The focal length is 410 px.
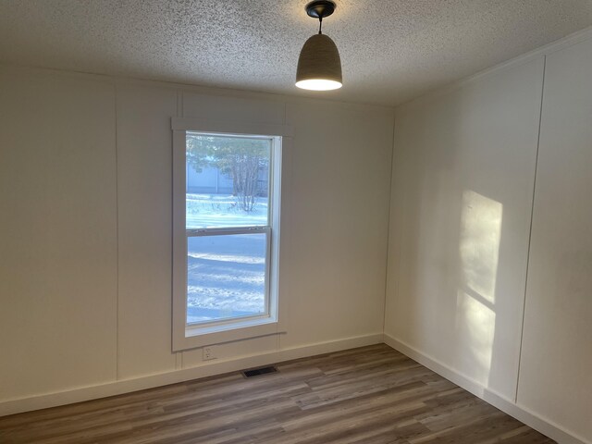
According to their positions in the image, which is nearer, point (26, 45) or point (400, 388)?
point (26, 45)

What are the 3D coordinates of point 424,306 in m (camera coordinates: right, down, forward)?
(1.13, 0.74, 3.61)

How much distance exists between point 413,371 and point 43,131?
11.0 feet

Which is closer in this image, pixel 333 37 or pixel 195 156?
pixel 333 37

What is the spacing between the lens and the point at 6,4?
1.84 metres

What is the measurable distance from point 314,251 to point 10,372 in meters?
2.39

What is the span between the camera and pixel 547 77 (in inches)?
99.9

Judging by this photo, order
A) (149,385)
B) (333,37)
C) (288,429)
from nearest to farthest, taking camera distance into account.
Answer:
(333,37)
(288,429)
(149,385)

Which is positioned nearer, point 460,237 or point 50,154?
point 50,154

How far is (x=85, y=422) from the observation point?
2.68 metres

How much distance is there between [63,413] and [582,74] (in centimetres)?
388

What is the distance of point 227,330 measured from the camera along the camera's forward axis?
339 centimetres

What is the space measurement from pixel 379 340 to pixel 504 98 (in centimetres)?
248

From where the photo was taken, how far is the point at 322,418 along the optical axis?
278 cm

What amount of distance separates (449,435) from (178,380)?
6.57 feet

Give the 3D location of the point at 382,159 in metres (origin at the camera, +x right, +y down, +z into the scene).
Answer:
(0.82, -0.59, 3.90)

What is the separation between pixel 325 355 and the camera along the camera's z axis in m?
3.79

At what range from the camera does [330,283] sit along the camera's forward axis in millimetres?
3801

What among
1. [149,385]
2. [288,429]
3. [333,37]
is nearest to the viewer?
[333,37]

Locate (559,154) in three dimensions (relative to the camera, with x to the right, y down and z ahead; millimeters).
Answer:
(1589, -405, 2477)

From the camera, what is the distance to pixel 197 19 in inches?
79.8

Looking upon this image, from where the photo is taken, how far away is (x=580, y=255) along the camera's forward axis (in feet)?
7.80

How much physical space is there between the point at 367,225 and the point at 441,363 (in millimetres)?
1354
